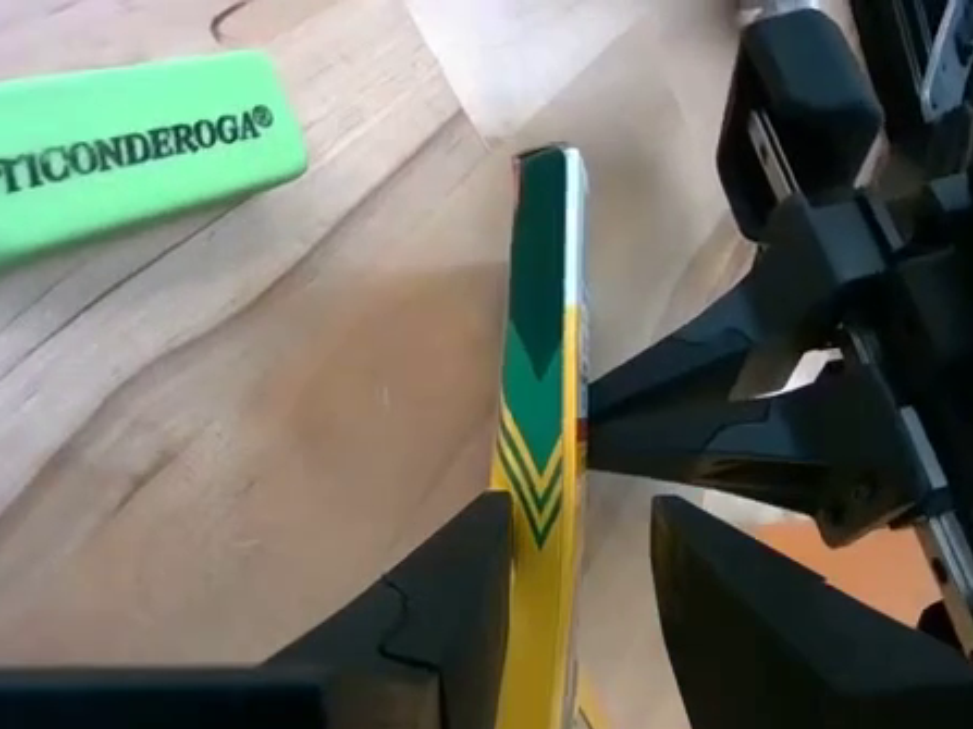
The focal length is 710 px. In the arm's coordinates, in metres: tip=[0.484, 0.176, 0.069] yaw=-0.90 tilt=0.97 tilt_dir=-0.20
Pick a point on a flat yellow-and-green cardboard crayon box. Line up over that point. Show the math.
Flat yellow-and-green cardboard crayon box: at (545, 414)
Spot straight below the gripper: (567, 521)
Offset right in the image ~ -0.003 m
Offset up in the image ~ 0.017 m
Image right, in the arm's axes = (cos(yaw), sin(yaw)) = (cos(-0.90), sin(-0.90)) = (0.622, -0.783)
Image up, in the arm's axes = (-sin(yaw), cos(yaw)) = (0.783, 0.622)
Move = offset right * image right + offset up * image up = -0.003 * (0.622, -0.783) + 0.017 * (0.783, 0.622) = (0.011, 0.013) m
New position = tip + move = (0.484, 0.176) + (0.011, 0.013) = (0.495, 0.189) m
Length of the move = sqrt(0.011**2 + 0.013**2) = 0.017 m
Lined up before moving (within 0.02 m)? 0.017 < 0.02, so yes
